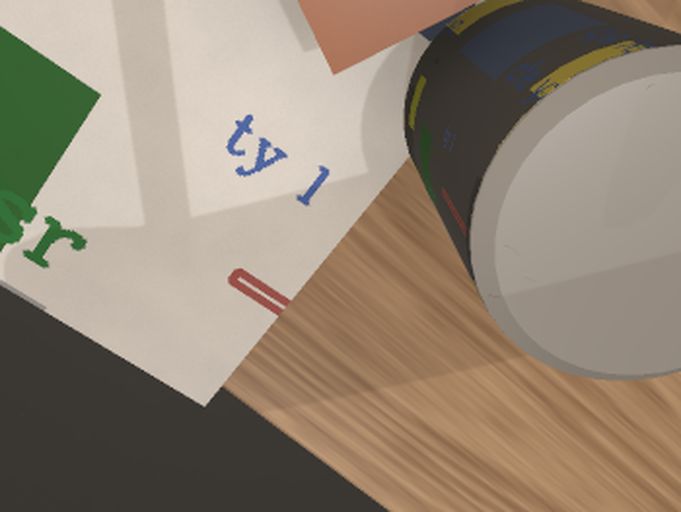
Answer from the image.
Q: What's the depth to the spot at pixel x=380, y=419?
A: 31.8 cm.
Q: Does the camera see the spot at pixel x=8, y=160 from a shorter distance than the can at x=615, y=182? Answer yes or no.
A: No.
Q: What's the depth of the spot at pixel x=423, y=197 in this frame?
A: 28.3 cm.
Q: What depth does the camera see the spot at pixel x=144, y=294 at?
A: 29.0 cm.
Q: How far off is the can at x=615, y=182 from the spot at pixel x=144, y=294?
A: 17.7 cm.
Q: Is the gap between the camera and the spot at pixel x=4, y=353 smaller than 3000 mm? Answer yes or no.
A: Yes.
